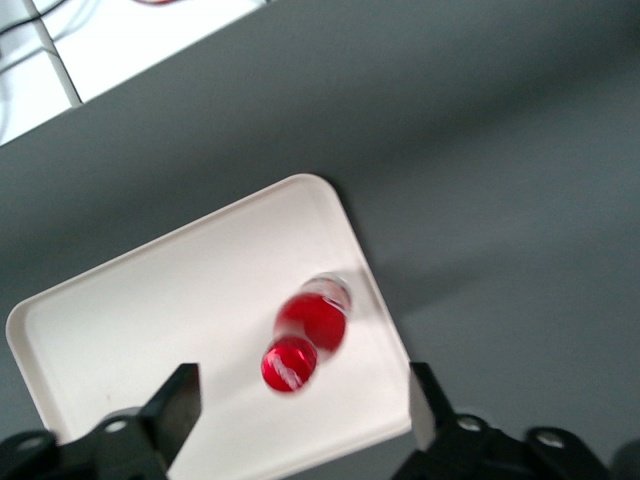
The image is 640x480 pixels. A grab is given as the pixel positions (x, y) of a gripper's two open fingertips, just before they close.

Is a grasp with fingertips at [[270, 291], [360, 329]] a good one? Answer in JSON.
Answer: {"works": false, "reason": "misses"}

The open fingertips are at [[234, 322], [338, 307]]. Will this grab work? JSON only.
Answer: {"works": false, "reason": "slips"}

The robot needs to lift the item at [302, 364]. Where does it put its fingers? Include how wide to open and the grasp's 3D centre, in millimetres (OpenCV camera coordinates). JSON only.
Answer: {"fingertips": [[258, 315], [346, 359]], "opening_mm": 62, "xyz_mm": [-14, 62, 246]}

